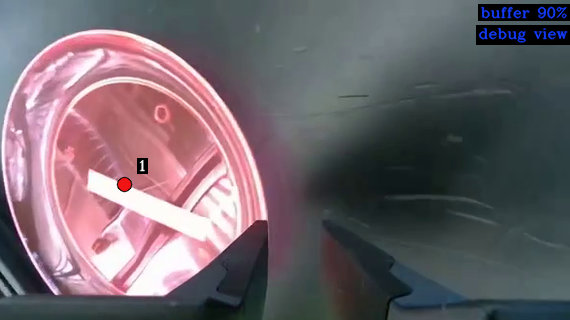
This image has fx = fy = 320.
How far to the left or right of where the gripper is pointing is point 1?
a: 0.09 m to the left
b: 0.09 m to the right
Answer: a
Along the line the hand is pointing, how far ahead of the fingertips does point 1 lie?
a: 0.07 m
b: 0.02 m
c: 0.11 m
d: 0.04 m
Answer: a
